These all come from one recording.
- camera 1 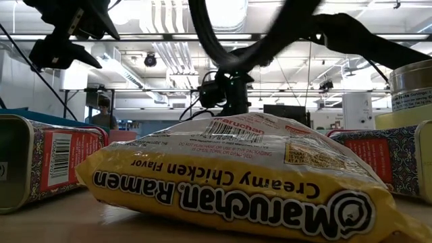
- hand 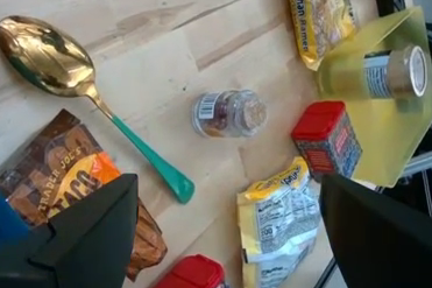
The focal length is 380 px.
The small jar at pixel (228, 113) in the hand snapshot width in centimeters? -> 3.8 cm
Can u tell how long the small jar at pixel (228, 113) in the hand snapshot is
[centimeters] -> 6.5 cm
